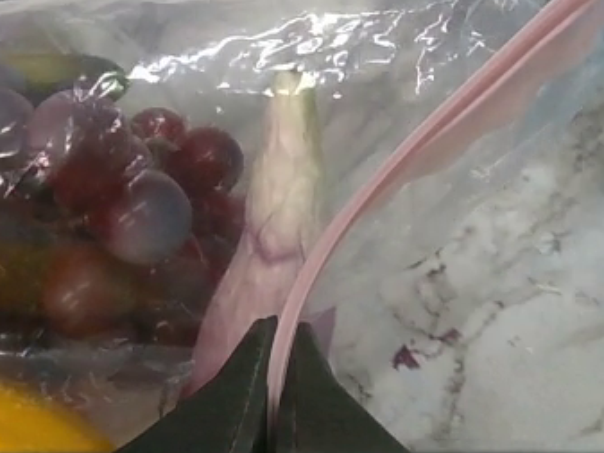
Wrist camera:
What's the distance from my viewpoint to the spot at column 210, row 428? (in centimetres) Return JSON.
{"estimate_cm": 8.7}
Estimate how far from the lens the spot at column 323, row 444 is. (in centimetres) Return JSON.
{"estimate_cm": 8.2}
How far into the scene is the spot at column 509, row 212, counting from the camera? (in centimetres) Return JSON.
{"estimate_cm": 24.0}
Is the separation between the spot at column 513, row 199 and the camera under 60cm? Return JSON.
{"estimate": true}
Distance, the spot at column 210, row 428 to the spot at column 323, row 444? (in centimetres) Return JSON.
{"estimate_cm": 1.5}
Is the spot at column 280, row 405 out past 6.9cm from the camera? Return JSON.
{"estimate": true}
